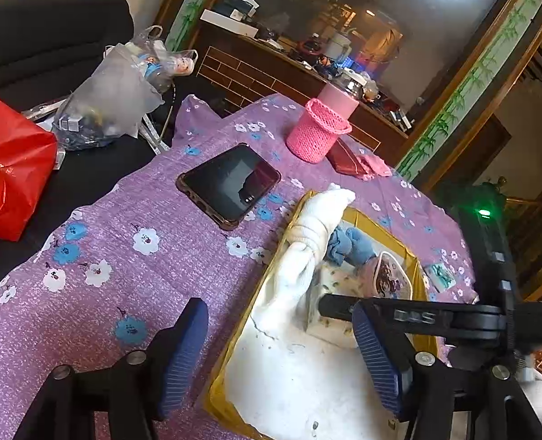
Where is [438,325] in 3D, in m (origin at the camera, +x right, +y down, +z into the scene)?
(0.091, 0.057, 0.124)

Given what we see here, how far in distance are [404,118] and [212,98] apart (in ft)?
3.027

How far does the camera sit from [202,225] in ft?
0.849

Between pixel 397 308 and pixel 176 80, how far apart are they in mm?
1265

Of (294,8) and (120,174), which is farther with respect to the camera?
(294,8)

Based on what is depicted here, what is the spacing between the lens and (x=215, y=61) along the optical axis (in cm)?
119.2

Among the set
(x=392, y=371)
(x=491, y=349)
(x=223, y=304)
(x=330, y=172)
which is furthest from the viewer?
(x=330, y=172)

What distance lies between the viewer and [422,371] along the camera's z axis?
64mm

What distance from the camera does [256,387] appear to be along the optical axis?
0.168m

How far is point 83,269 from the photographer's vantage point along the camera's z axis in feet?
0.515

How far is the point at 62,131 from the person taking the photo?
60.6 cm

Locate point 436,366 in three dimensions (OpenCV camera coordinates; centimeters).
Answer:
(5.0, 4.4, 6.5)

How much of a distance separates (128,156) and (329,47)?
1102 mm

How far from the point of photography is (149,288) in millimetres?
182

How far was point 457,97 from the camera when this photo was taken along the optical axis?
1149mm

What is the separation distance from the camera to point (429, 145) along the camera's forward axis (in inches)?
53.06

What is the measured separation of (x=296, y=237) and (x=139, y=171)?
7.05 inches

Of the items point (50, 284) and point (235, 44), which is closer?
point (50, 284)

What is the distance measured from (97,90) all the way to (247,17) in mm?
867

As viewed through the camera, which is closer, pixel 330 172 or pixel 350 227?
pixel 350 227

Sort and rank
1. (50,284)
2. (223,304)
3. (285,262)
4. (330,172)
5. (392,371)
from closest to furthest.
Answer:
(392,371)
(50,284)
(223,304)
(285,262)
(330,172)

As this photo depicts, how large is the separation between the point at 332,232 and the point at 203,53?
4.234ft

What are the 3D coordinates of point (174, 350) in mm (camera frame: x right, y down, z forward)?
(-30, 40, 75)
